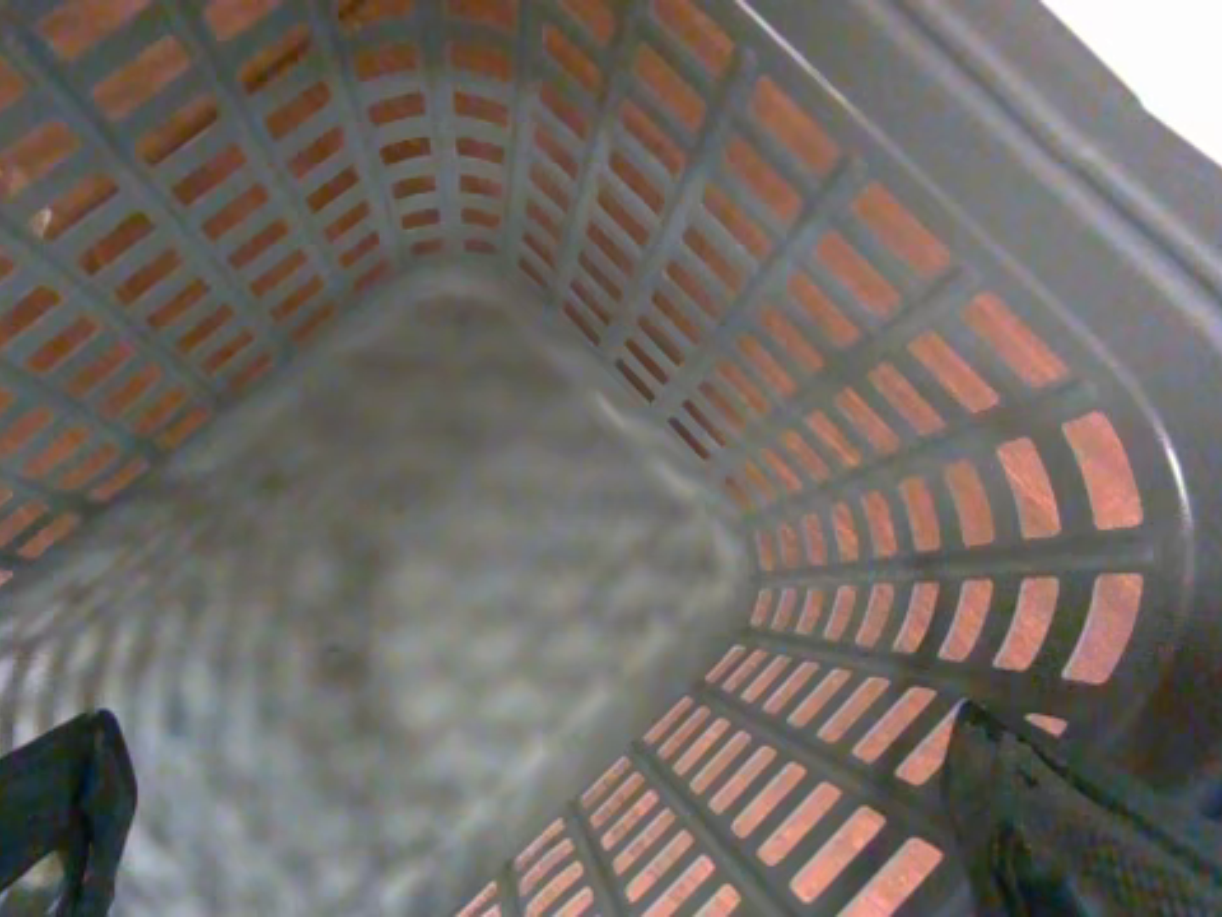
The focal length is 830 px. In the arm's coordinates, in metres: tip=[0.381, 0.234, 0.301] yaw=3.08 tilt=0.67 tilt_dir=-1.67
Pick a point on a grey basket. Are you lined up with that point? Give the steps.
Grey basket: pixel (945, 332)
Going straight down, the gripper lands at: (521, 669)
Offset right in the image ≈ 0.099 m
Offset up in the image ≈ 0.085 m
Image right, in the arm's axes = (cos(yaw), sin(yaw)) = (cos(3.08), sin(3.08)) = (-0.998, 0.062)
Image up, in the arm's axes = (-sin(yaw), cos(yaw)) = (-0.062, -0.998)
Move = offset right × image right + offset up × image up = 0.099 × (-0.998, 0.062) + 0.085 × (-0.062, -0.998) = (-0.104, -0.079) m
Target = tip + move = (0.381, 0.234) + (-0.104, -0.079) = (0.277, 0.155) m
Length of the move = √((-0.104)² + (-0.079)²) = 0.131 m
Lined up (within 0.02 m)? 0.131 ≥ 0.02, so no
